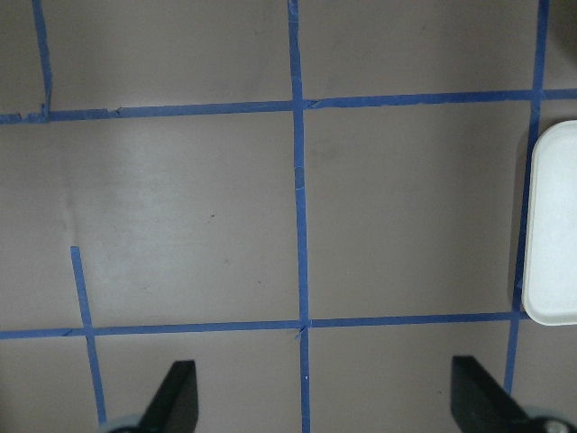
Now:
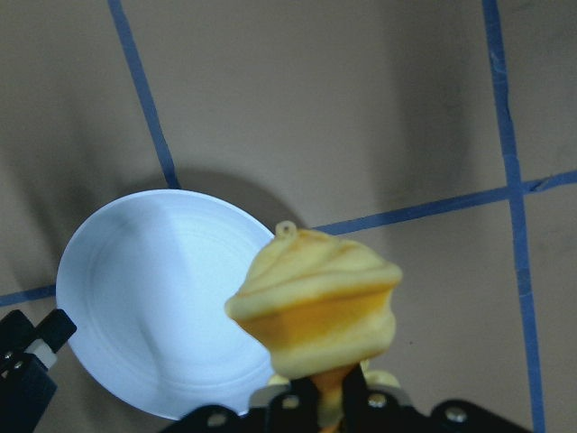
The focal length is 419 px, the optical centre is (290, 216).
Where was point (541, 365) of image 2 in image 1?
[308, 249]
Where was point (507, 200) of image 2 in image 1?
[291, 111]
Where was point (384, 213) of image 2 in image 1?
[203, 104]
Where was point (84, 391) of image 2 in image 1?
out of view
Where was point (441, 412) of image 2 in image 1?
on the gripper
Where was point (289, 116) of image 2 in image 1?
[141, 15]
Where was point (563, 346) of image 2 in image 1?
[324, 236]
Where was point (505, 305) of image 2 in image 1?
[285, 195]
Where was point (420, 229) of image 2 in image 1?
[228, 122]
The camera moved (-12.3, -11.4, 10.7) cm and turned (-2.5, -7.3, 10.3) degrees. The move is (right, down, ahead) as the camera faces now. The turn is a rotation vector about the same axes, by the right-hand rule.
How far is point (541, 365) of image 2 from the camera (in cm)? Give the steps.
Match in image 1: (308, 249)
Lens distortion: small
With the camera's turn undone = (308, 249) rotated by (2.5, 7.3, -10.3) degrees = (366, 222)
Shift in x = 366 - 541 = -175 px
Pixels from centre = 366 - 290 = 76 px
Depth = (focal length * move right - pixels from centre * move ahead) / shift = (419 * (-12.3) - 76 * 10.7) / (-175) = (-5153.7 - 813.2) / (-175) = -5966.9 / (-175) = 34.1 cm
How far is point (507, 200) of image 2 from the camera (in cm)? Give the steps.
Match in image 1: (291, 111)
Lens distortion: small
With the camera's turn undone = (291, 111) rotated by (2.5, 7.3, -10.3) degrees = (324, 87)
Shift in x = 324 - 507 = -183 px
Pixels from centre = 324 - 290 = 34 px
Depth = (focal length * move right - pixels from centre * move ahead) / shift = (419 * (-12.3) - 34 * 10.7) / (-183) = (-5153.7 - 363.8) / (-183) = -5517.5 / (-183) = 30.2 cm
